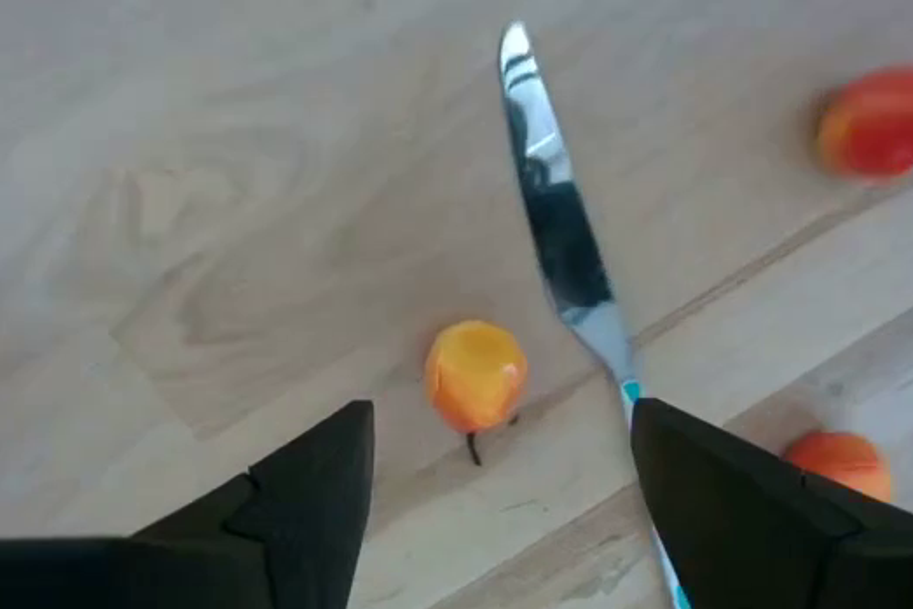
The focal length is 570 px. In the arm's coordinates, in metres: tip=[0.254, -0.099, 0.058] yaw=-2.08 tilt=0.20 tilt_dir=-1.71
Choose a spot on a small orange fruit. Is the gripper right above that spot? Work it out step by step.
Small orange fruit: pixel (837, 454)
Going straight down, the gripper lands at: (454, 345)
Offset right in the picture: about 0.130 m
Offset up in the picture: about -0.046 m
Picture right, in the arm's axes = (cos(yaw), sin(yaw)) = (cos(-2.08), sin(-2.08)) = (-0.487, -0.873)
Picture up, in the arm's axes = (-sin(yaw), cos(yaw)) = (0.873, -0.487)
Move = offset right * picture right + offset up * picture up = 0.130 * (-0.487, -0.873) + (-0.046) * (0.873, -0.487) = (-0.103, -0.091) m
Target = tip + move = (0.254, -0.099) + (-0.103, -0.091) = (0.151, -0.190) m
Distance to move = sqrt((-0.103)^2 + (-0.091)^2) = 0.137 m
Lined up (within 0.02 m)? 0.137 >= 0.02, so no
